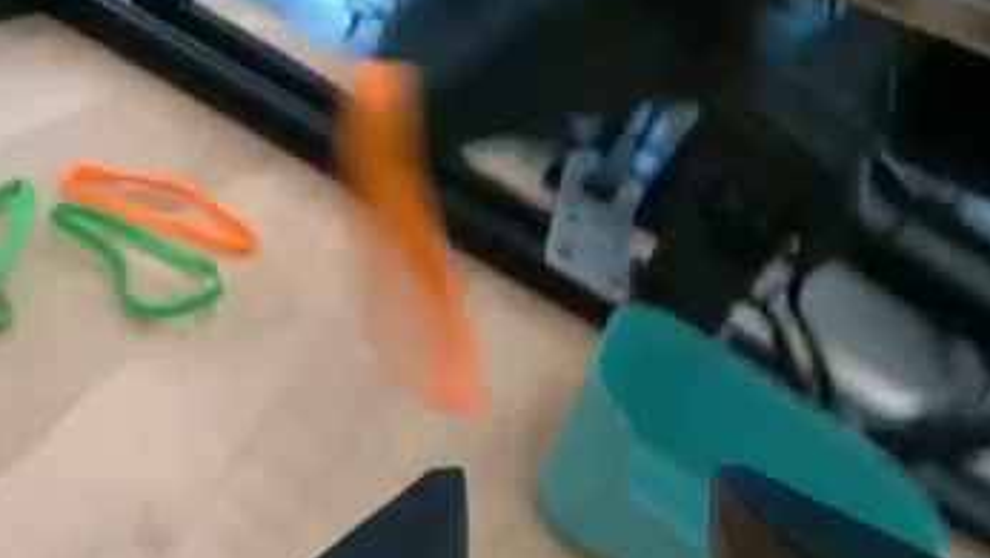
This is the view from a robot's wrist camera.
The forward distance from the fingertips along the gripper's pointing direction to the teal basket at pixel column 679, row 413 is 10.7 in.
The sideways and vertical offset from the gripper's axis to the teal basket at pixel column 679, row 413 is 2.6 in to the right and 4.0 in down.
